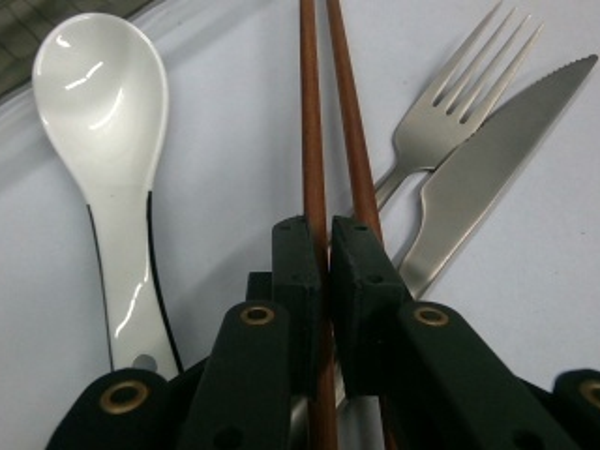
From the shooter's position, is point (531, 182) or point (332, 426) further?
point (531, 182)

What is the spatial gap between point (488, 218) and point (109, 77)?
0.439ft

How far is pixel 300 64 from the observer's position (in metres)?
0.151

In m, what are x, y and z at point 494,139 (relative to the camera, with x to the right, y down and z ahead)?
(0.068, -0.030, 0.144)

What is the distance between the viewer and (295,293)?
75 millimetres

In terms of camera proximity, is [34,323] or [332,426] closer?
[332,426]

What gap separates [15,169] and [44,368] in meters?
0.067

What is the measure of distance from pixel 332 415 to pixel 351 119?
0.083 m

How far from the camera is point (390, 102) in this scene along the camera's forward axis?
0.152 metres

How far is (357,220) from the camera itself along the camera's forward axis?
3.86 inches

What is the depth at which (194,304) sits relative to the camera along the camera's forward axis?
117mm

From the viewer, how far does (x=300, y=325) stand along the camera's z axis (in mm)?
77

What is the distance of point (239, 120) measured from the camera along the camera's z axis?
0.472 ft

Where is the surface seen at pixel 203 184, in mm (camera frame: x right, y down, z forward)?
(-32, -13, 133)

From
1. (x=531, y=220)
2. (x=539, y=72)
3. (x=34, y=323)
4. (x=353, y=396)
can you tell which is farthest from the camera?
(x=539, y=72)

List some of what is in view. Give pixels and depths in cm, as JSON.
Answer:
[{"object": "white ceramic spoon", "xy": [105, 113], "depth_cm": 12.9}, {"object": "steel fork", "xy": [449, 113], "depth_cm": 15.0}, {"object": "steel knife", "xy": [494, 149], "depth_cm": 14.3}]

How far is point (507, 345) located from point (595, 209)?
0.060 metres

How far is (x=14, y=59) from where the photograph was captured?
13.5 cm
